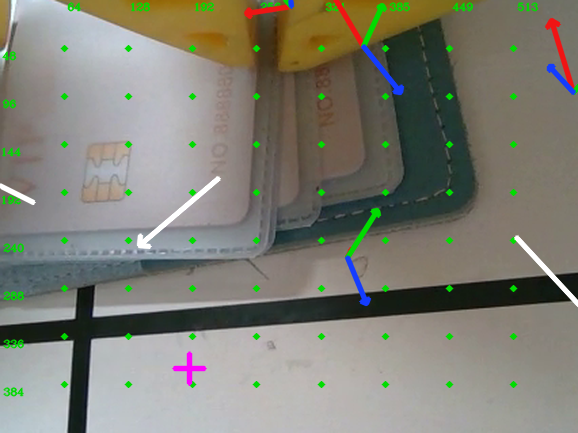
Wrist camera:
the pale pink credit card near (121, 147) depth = 10.2 cm
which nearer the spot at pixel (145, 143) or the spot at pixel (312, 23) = the spot at pixel (312, 23)
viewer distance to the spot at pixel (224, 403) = 8.5 cm
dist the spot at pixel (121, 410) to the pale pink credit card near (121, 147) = 4.8 cm
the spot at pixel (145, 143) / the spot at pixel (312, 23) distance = 4.2 cm
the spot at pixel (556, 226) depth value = 8.0 cm
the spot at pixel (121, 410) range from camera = 9.0 cm
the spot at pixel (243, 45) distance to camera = 8.0 cm
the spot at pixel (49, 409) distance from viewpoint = 9.4 cm
